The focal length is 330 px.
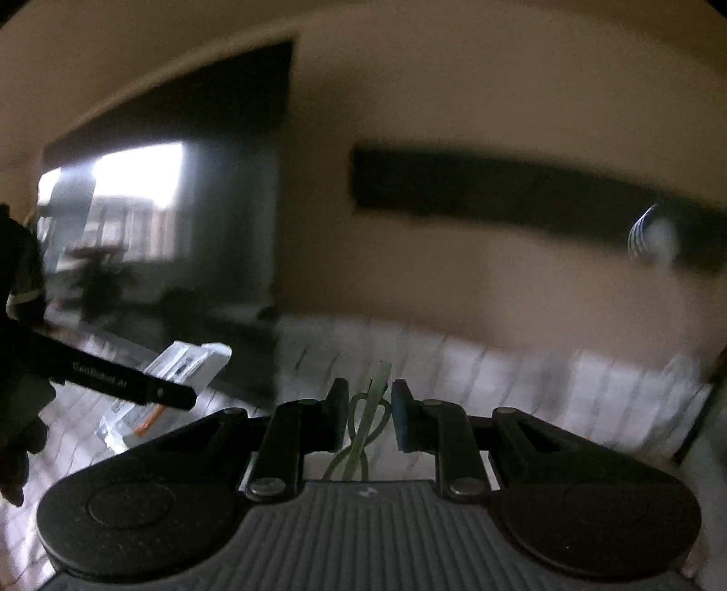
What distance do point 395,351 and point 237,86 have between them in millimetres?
374

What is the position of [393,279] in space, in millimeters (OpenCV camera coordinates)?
(35, -41, 408)

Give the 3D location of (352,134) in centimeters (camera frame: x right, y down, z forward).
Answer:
(-1.6, -22.2, 37.1)

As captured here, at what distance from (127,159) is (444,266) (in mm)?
481

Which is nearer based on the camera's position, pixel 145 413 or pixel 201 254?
pixel 145 413

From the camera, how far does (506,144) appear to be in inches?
12.26

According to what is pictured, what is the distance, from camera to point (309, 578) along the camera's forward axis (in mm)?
36

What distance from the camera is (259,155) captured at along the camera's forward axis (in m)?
0.298

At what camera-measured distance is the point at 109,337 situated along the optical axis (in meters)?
0.459

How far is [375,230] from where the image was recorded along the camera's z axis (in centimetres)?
39.7

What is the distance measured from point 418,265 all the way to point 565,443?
338 millimetres

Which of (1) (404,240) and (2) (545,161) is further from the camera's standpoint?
(1) (404,240)

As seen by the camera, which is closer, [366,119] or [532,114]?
[532,114]

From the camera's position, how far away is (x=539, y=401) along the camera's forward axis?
1.233 feet

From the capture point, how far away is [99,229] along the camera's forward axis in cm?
40.6

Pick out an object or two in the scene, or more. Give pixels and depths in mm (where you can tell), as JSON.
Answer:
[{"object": "dark shelf", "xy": [500, 191], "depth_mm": 329}, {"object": "thin green looped band", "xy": [366, 423]}]

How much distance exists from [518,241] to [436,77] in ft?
0.716

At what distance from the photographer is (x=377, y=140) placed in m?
0.362
